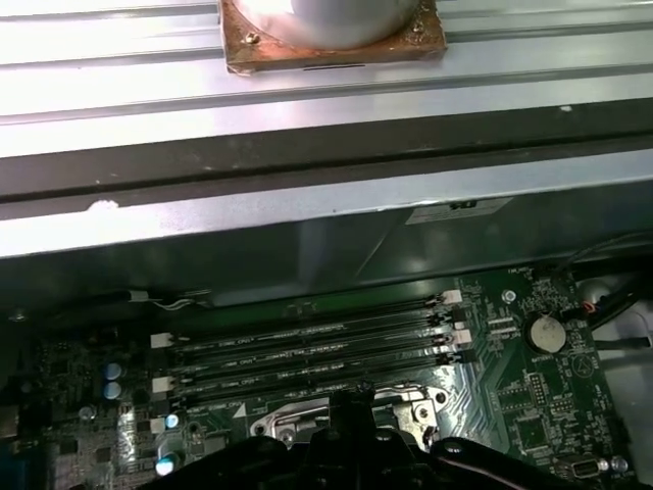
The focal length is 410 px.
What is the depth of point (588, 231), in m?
0.184
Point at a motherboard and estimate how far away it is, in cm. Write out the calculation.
Location: (482, 357)
Edge pixels: (21, 379), (604, 378)
Span in pixels = sqrt((604 - 21)^2 + (379 - 378)^2) = 583 px
Actual span: about 30.8 cm
Depth = focal length * actual span / span in pixels = 410 * 30.8 / 583 = 21.7 cm
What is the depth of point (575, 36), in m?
0.308
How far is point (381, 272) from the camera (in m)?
0.196
